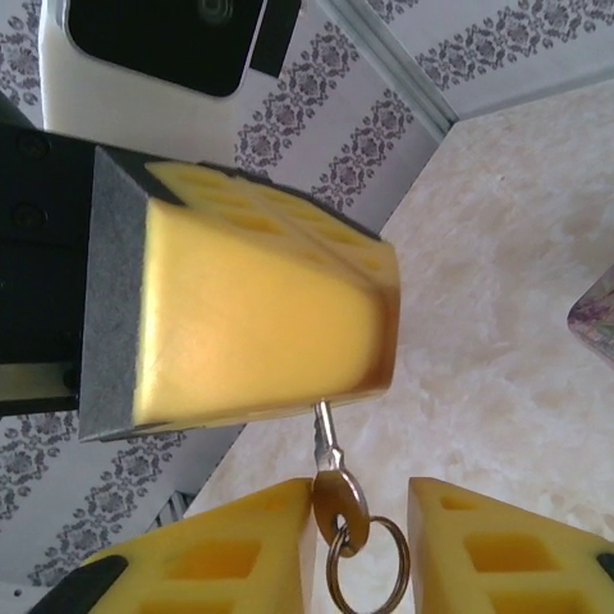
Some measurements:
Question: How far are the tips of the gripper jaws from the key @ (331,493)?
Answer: roughly 0.007 m

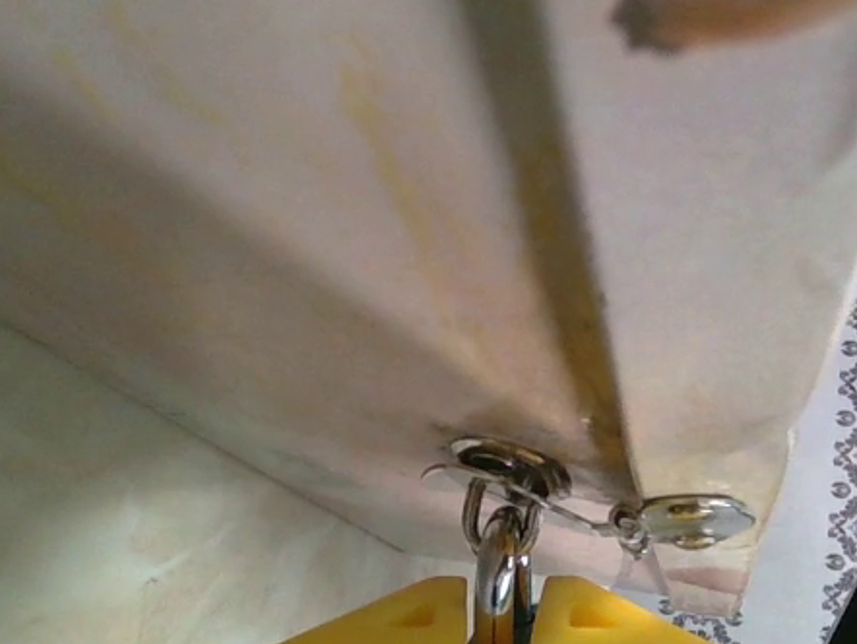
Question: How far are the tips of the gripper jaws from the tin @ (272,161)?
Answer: roughly 0.063 m

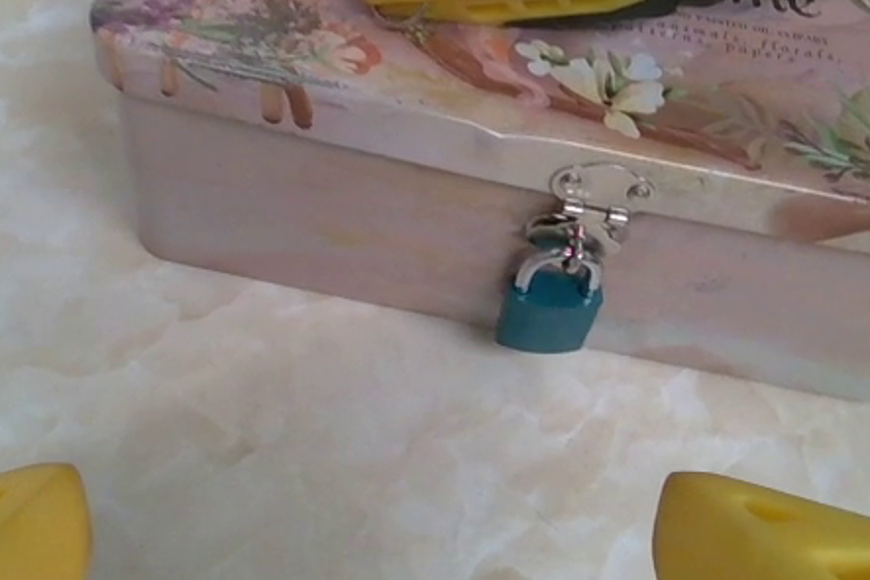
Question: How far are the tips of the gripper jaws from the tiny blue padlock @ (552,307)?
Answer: roughly 0.118 m

